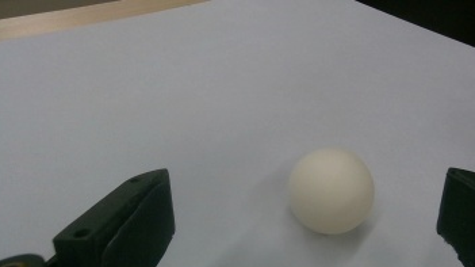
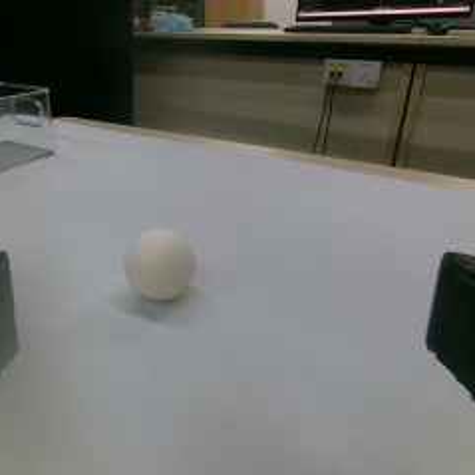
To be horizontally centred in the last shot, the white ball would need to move right.
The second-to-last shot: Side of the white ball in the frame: right.
